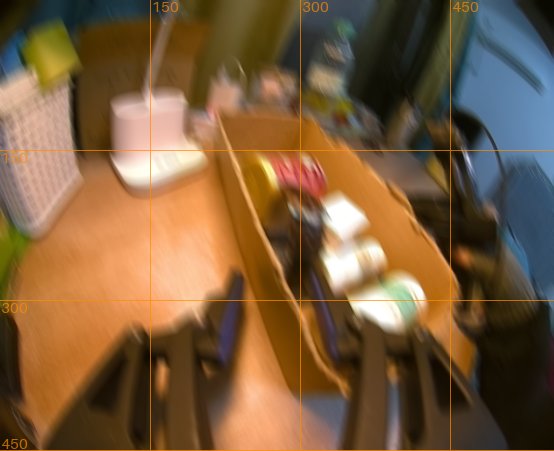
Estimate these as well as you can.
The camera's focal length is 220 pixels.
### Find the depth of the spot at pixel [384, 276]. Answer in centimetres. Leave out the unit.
17.2

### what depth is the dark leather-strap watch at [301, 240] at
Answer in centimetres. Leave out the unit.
12.0

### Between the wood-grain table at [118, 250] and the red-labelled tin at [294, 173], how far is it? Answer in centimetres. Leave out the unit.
15.4

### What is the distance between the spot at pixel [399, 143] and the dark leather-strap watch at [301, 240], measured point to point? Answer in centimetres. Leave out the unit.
55.9

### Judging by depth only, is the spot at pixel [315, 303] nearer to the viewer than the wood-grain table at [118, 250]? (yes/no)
yes

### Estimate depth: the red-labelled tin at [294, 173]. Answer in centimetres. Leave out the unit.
17.0

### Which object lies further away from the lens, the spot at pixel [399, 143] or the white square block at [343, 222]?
spot at pixel [399, 143]

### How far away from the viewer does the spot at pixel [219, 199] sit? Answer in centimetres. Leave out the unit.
20.5

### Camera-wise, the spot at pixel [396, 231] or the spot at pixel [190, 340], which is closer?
spot at pixel [190, 340]

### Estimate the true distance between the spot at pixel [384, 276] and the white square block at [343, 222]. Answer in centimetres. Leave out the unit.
6.7

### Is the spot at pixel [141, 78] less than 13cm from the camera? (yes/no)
no

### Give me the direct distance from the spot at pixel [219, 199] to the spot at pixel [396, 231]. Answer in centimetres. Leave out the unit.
16.5

